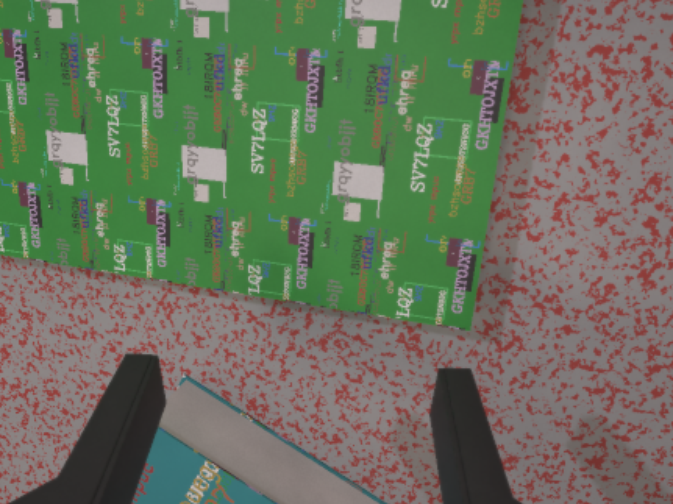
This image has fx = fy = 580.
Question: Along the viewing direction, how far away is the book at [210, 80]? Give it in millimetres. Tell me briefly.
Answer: Somewhere near 192 mm.

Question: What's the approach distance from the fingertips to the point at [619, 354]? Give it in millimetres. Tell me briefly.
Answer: About 56 mm, forward only.

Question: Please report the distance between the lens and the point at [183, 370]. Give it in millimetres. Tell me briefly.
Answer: I'd say 252 mm.

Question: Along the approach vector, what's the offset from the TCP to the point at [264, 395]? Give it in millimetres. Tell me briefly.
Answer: I'd say 74 mm.

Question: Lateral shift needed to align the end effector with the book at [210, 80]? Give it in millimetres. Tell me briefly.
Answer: 35 mm left or so.

